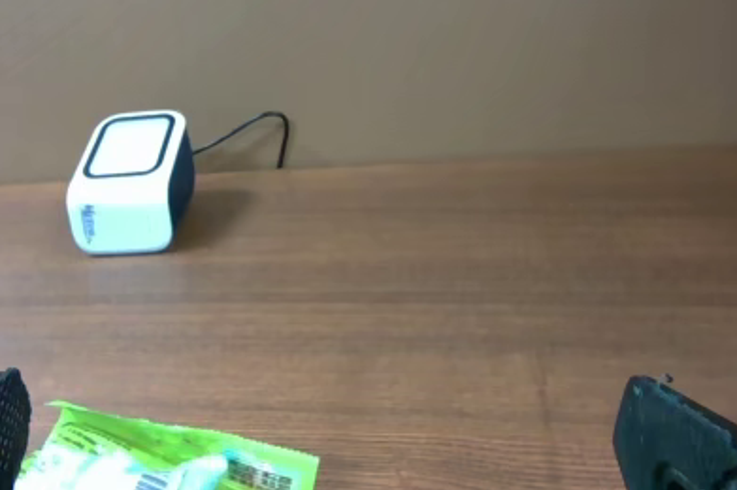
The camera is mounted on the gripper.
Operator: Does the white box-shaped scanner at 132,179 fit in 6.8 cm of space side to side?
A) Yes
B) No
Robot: B
